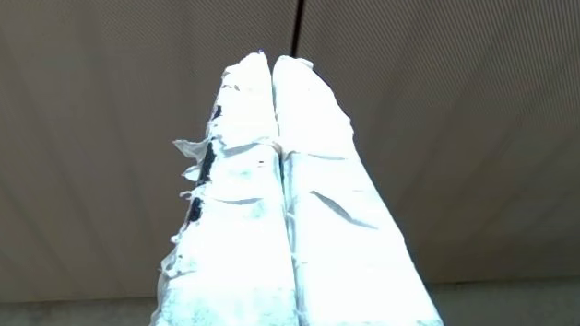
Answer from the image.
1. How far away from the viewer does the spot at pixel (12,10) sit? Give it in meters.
About 0.248 m.
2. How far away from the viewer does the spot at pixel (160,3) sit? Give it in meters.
About 0.255 m.
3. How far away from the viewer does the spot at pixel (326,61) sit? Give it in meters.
About 0.313 m.
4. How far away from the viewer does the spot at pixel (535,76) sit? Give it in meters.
About 0.342 m.
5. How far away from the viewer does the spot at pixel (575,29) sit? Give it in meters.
About 0.307 m.
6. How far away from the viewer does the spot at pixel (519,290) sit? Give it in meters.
About 0.759 m.
